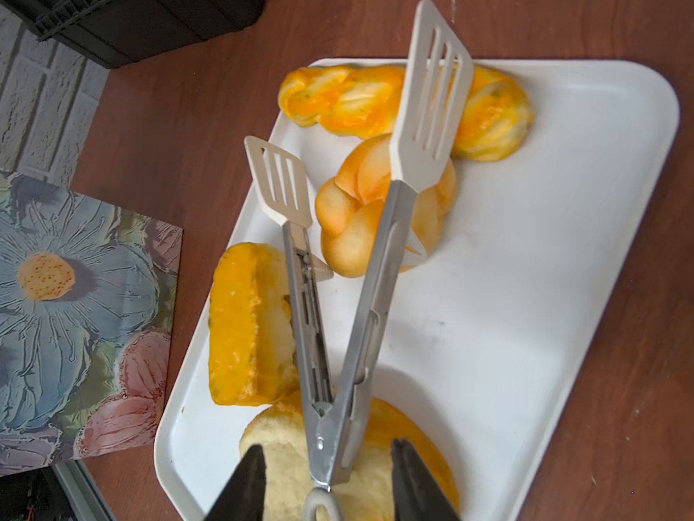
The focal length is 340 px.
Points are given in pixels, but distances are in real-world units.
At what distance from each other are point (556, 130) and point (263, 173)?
177 millimetres

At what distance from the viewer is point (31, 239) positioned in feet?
0.838

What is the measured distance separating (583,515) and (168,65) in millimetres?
582

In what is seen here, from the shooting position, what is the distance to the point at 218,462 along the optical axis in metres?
0.277

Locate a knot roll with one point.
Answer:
(351, 206)

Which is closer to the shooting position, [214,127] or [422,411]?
[422,411]

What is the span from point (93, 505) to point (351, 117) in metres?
0.470

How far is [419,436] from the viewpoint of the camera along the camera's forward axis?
0.179m

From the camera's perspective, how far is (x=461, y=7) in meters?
0.240

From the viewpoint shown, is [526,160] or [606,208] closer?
[606,208]

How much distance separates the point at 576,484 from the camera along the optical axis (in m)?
0.163

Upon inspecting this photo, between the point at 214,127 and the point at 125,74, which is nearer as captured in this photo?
the point at 214,127

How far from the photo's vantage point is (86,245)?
0.287 m

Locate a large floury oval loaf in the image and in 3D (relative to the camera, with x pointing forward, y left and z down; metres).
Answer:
[284, 477], at (0.180, 0.034, 0.108)

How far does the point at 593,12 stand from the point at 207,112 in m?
0.351

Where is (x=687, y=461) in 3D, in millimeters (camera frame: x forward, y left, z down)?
(147, -141, 78)

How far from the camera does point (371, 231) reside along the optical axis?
0.673ft

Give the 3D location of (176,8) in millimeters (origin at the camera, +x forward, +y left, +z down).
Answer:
(380, 191, -261)

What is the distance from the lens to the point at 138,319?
1.026 ft
